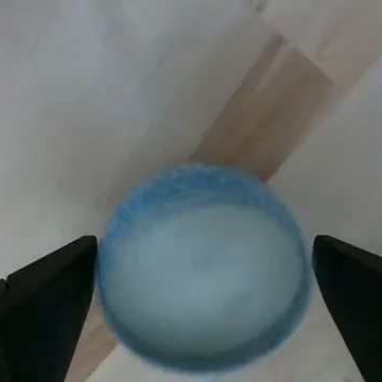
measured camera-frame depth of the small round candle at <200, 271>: 4 in
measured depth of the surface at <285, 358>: 6 in
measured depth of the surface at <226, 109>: 5 in
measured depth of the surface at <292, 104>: 5 in
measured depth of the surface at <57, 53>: 4 in
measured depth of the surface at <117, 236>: 4 in
